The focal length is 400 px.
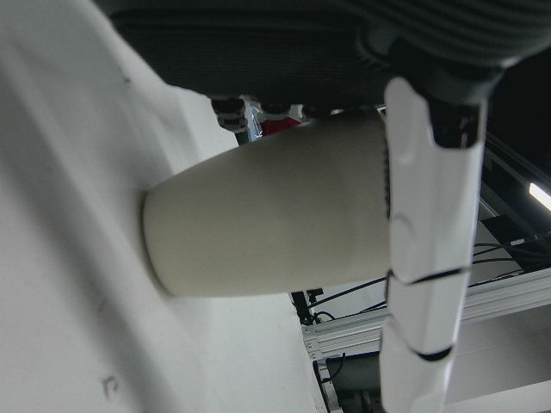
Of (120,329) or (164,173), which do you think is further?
(164,173)

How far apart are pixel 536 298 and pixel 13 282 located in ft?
2.680

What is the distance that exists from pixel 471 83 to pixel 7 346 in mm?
105

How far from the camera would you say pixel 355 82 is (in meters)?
0.091

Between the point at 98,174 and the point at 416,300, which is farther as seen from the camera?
the point at 98,174

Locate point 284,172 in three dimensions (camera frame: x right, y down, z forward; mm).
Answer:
(3, -12, 142)

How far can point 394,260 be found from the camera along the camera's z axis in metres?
0.092

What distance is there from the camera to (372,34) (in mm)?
73

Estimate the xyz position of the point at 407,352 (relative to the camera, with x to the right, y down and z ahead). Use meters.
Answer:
(0.034, 0.038, 0.103)

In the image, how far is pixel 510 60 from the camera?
0.063 metres

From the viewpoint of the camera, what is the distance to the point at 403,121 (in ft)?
0.250

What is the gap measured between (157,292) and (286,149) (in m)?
0.081

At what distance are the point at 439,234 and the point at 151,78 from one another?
203 mm

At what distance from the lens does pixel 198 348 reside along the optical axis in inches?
7.77

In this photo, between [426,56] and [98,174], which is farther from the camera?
[98,174]

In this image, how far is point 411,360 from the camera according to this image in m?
0.104

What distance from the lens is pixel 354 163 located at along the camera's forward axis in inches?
5.39

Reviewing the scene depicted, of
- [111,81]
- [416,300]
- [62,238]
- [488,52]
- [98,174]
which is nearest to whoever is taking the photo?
[488,52]

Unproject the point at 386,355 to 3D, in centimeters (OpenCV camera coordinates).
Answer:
(3.1, 4.2, 11.1)

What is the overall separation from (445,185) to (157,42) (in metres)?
0.064

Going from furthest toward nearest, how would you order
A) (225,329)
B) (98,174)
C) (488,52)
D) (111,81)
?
(225,329)
(111,81)
(98,174)
(488,52)

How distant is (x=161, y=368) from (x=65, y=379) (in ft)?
0.187

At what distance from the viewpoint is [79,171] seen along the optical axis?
0.430 feet
